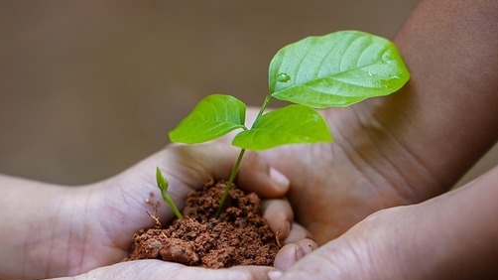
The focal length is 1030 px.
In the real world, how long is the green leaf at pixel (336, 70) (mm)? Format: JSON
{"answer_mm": 70}
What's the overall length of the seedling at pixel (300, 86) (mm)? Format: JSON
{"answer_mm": 136}
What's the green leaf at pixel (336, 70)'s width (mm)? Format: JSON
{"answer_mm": 37}
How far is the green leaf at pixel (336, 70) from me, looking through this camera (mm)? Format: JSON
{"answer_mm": 521}
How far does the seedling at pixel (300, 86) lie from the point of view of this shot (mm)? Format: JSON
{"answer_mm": 517}
